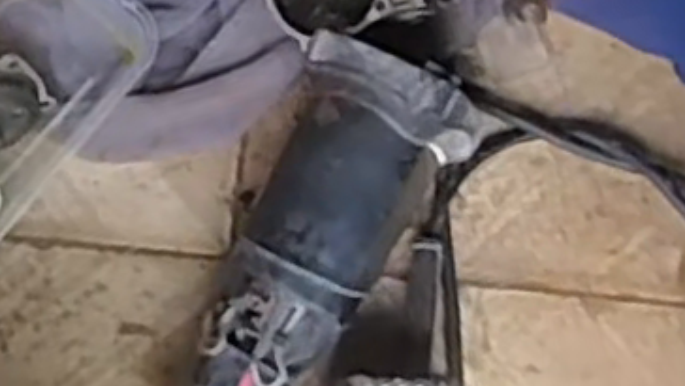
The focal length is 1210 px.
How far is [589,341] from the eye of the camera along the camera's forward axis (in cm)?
55.1

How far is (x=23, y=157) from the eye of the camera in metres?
0.54

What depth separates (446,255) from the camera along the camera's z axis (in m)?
0.54

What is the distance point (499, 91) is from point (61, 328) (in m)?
0.23

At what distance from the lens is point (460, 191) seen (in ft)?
1.83

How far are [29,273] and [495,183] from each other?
21.7 centimetres

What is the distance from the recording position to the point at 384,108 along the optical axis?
489 millimetres

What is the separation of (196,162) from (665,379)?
229mm

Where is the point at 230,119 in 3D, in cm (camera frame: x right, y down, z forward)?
(-5.0, -3.3, 53.8)

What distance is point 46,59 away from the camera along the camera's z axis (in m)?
0.55

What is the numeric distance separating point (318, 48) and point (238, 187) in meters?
0.09

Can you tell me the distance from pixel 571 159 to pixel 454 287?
8.1 centimetres

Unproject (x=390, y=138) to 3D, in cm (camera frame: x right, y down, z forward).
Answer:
(1.9, -2.2, 49.2)

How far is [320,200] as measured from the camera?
48.7 cm

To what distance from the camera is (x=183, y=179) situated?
554 millimetres

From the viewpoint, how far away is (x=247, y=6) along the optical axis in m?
0.55

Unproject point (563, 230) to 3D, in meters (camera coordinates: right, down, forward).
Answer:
(0.099, 0.017, 0.558)

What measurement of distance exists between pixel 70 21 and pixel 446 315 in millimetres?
218
